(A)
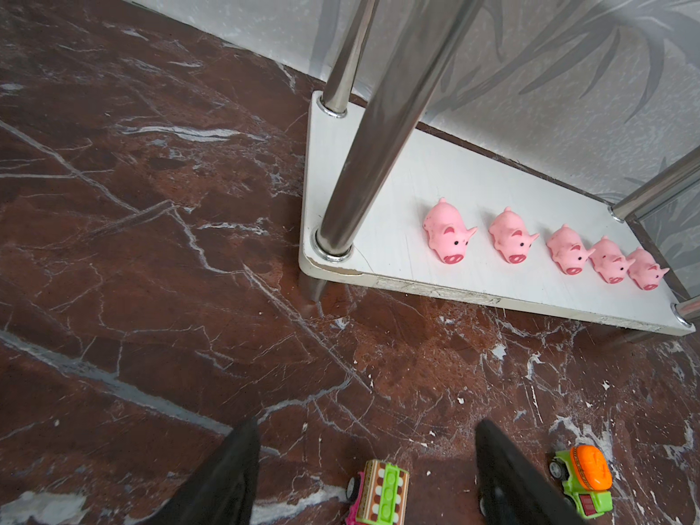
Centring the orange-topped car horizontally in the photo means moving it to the left.
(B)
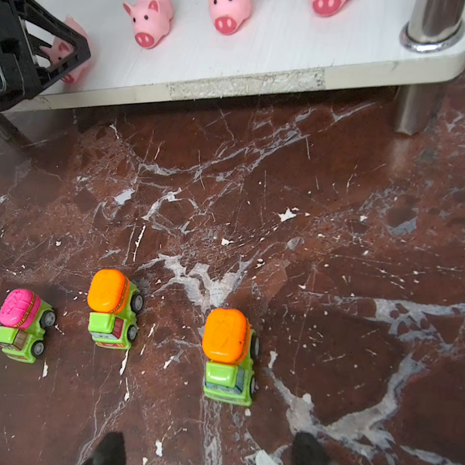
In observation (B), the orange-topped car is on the left.
